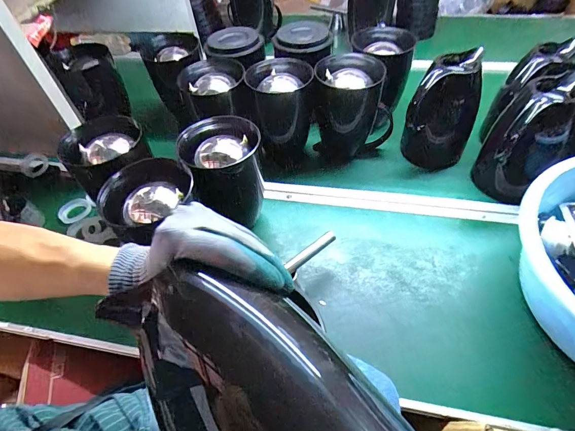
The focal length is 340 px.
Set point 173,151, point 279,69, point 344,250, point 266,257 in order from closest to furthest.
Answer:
point 266,257, point 173,151, point 344,250, point 279,69

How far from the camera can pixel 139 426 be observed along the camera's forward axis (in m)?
0.360

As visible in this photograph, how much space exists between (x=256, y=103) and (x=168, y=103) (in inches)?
9.84

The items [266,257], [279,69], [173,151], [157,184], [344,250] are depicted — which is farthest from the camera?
[279,69]

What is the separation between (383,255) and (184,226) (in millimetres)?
425

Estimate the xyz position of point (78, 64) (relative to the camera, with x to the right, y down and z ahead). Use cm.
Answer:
(-48.3, -35.0, 79.2)

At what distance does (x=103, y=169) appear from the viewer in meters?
0.531

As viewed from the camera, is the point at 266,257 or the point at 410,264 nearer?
the point at 266,257

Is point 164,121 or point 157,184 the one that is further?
point 164,121

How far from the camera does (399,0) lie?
104.0 centimetres

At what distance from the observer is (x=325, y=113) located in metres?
0.698

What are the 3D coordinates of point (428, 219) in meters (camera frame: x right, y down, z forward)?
(0.269, 0.008, 0.651)

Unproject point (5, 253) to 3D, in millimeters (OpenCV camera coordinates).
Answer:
(-249, 34, 301)

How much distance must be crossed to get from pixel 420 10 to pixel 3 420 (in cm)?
134.0

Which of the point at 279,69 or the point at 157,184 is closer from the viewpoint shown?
the point at 157,184

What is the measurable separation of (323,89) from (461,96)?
261 millimetres

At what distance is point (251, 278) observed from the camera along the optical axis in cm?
23.8

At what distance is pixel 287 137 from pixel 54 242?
51.4cm

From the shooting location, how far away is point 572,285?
481 millimetres

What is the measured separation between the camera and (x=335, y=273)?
57.6cm

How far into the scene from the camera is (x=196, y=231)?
0.815 ft

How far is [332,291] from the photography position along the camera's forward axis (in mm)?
558

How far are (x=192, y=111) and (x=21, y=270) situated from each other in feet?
1.653
